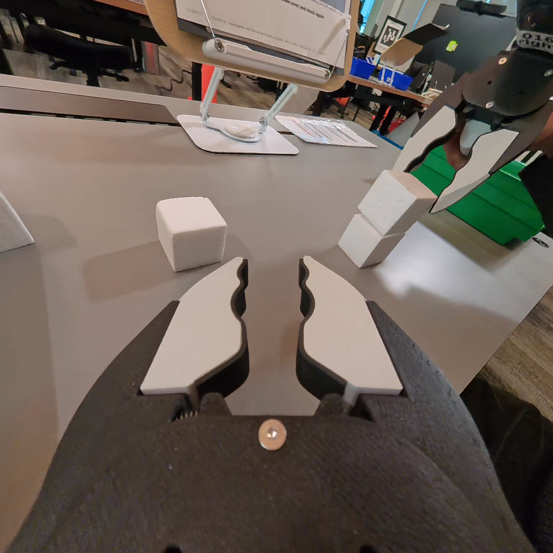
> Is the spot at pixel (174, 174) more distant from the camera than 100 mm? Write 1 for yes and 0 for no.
1
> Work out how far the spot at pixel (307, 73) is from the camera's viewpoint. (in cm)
Close to 37.0 cm.
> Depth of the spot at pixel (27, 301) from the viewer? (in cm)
Roughly 17.1 cm.
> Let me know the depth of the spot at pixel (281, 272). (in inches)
Looks like 10.1 in.
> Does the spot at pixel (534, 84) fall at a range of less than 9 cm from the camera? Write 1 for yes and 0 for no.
0
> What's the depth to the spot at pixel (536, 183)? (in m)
The depth is 0.301 m.
